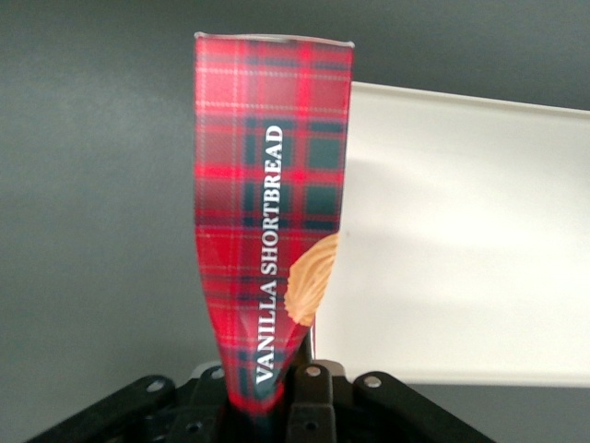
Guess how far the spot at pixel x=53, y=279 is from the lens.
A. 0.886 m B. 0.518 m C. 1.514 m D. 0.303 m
D
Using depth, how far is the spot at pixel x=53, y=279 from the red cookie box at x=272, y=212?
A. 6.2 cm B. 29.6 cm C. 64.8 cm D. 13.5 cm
B
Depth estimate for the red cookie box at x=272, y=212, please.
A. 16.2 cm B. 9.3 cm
B
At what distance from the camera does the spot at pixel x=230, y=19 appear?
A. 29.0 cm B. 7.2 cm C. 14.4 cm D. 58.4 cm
A
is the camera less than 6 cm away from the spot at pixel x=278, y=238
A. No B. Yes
A
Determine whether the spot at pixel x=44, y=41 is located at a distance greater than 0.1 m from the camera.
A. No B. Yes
B
